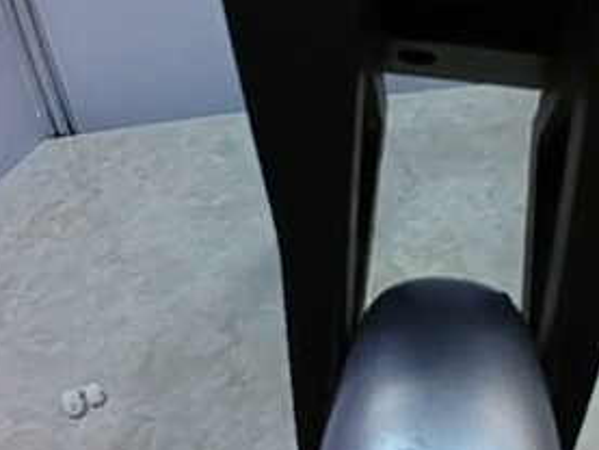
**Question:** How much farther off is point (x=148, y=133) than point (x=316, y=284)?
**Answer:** 74.9 centimetres

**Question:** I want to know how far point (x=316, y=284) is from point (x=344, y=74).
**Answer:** 2.8 centimetres

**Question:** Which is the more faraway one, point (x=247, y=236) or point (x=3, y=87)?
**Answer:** point (x=3, y=87)

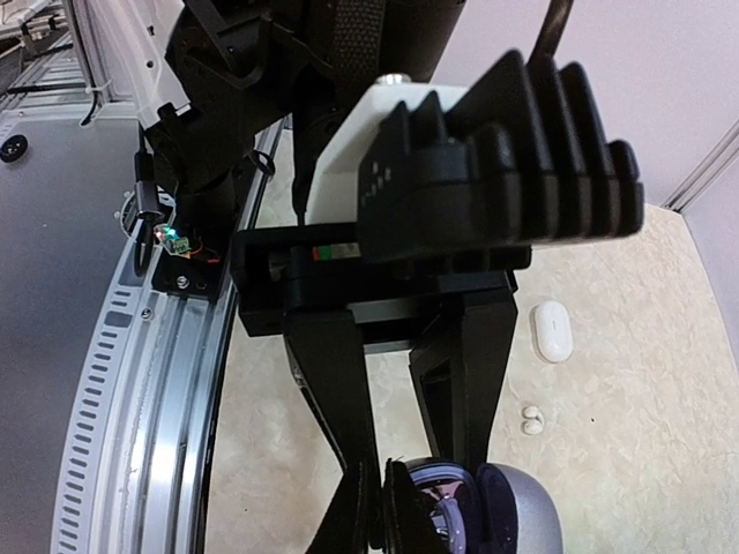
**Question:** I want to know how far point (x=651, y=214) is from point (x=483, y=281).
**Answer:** 61.9 centimetres

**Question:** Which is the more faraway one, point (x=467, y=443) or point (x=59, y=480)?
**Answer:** point (x=59, y=480)

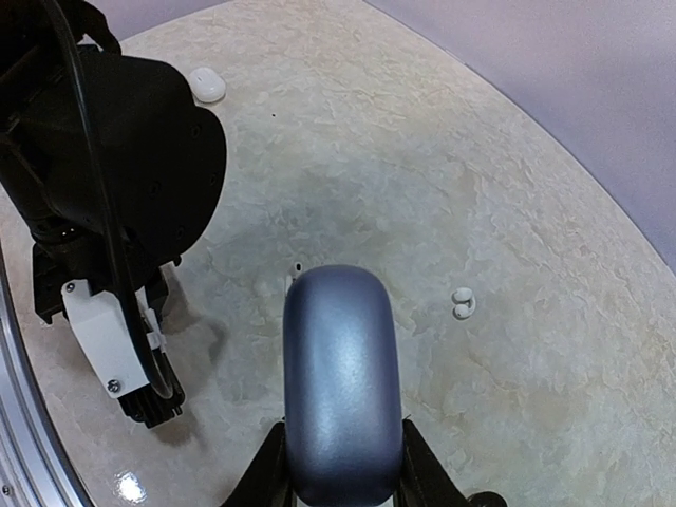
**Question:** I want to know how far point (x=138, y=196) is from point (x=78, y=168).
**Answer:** 2.7 centimetres

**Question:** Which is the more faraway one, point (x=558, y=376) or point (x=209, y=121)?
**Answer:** point (x=558, y=376)

